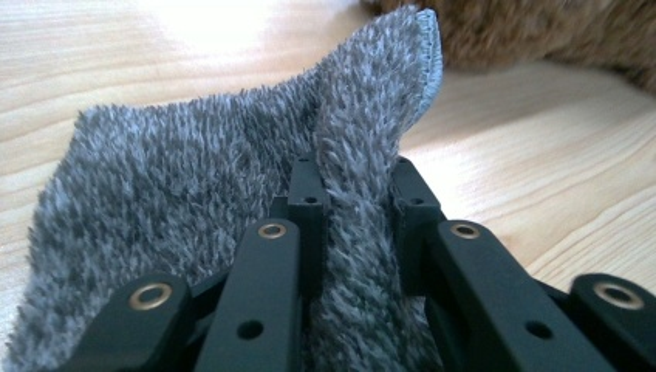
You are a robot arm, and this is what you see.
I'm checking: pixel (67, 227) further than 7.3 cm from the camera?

yes

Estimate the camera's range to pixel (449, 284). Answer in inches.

Close to 2.6 in.

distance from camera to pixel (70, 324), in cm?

Somewhere near 8.4 cm.

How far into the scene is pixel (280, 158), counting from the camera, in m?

0.123 m.

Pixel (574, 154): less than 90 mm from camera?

no

